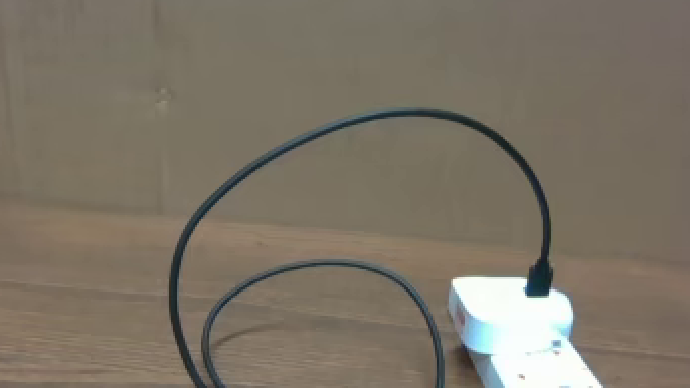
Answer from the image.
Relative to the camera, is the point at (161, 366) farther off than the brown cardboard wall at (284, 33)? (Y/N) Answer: N
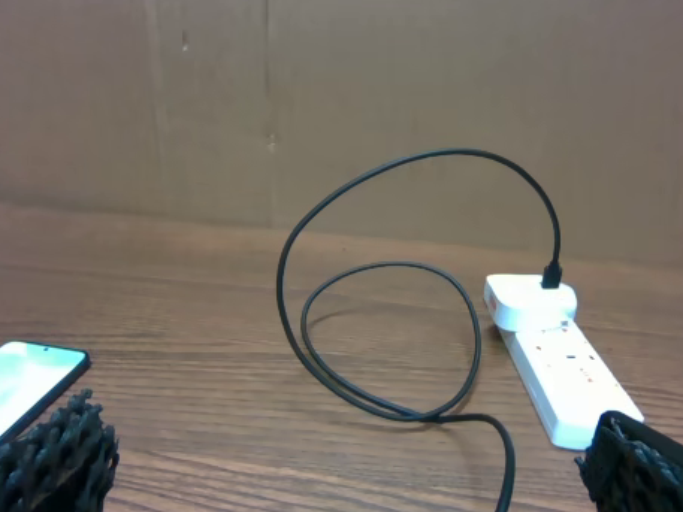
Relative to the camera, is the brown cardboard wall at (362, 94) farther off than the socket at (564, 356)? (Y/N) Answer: Y
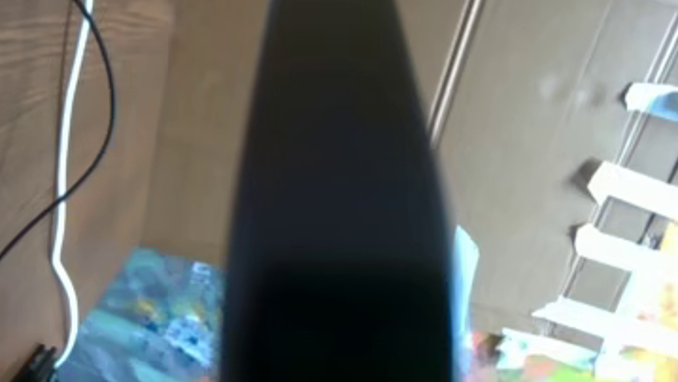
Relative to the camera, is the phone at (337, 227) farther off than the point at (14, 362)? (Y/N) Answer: N
